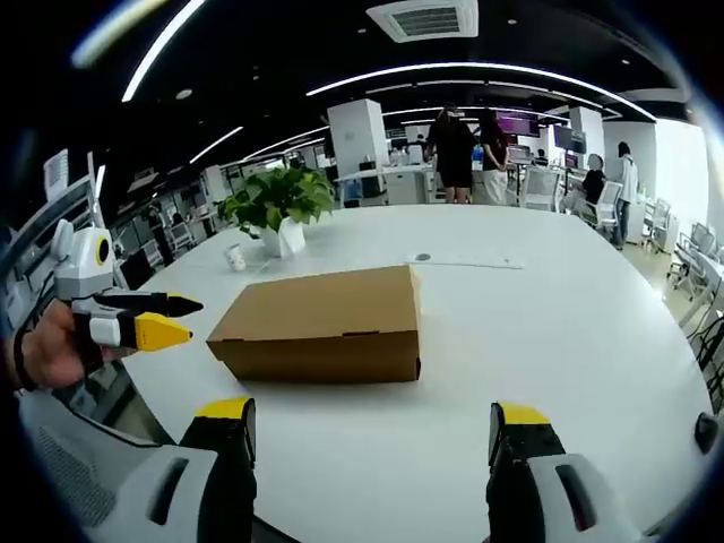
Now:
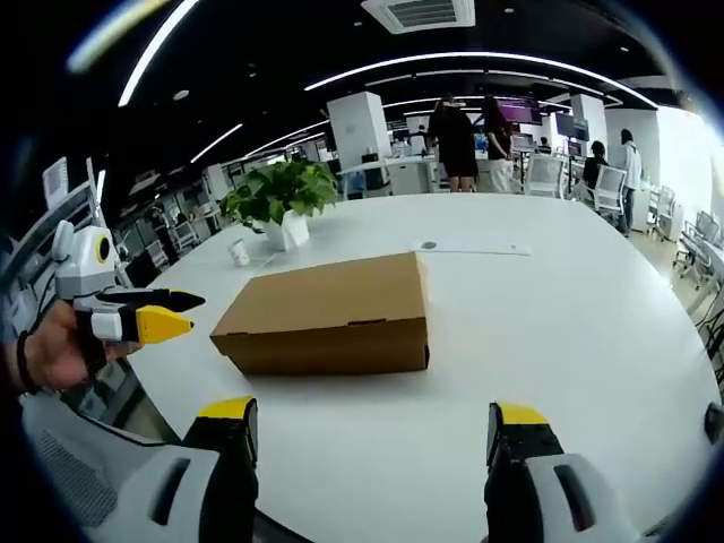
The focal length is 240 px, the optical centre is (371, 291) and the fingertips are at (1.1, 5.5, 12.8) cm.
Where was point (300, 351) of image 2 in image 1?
[295, 359]
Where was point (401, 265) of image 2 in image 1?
[394, 277]
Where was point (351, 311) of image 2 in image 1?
[345, 321]
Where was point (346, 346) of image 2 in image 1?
[341, 356]
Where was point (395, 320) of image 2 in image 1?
[388, 332]
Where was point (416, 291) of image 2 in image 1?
[409, 304]
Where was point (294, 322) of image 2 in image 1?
[290, 331]
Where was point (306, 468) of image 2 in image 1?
[302, 472]
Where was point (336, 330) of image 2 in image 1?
[331, 341]
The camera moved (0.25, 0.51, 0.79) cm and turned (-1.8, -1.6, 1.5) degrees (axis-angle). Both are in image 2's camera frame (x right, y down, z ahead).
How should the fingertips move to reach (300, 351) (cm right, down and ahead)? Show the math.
In image 1: (295, 359)
Lens distortion: small
Without the rotation = (295, 359) rotated by (1.8, 1.6, -1.5) degrees = (305, 352)
Disparity in x = 305 - 300 = 5 px, too small to triangulate
Estimated depth ≈ 27.9 cm
Right of the camera ≈ -8.7 cm
Down from the camera ≈ 7.3 cm
From the fingertips = (right, down, depth) - fingertips = (-8.7, 7.3, 27.9) - (1.1, 5.5, 12.8) = (-9.8, 1.8, 15.1) cm
Between the fingers? no
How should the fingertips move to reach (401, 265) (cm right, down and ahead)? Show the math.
In image 1: (394, 277)
Lens distortion: small
Without the rotation = (394, 277) rotated by (1.8, 1.6, -1.5) degrees = (400, 269)
Disparity in y = 269 - 265 = 4 px, too small to triangulate
Estimated depth ≈ 32.9 cm
Right of the camera = (x - centre x) · depth / focal length = (401 - 371) · 32.9 / 240 = 4.1 cm
Down from the camera = (y - centre y) · depth / focal length = (265 - 291) · 32.9 / 240 = -3.6 cm
From the fingertips = (right, down, depth) - fingertips = (4.1, -3.6, 32.9) - (1.1, 5.5, 12.8) = (3.0, -9.1, 20.1) cm
Between the fingers? no
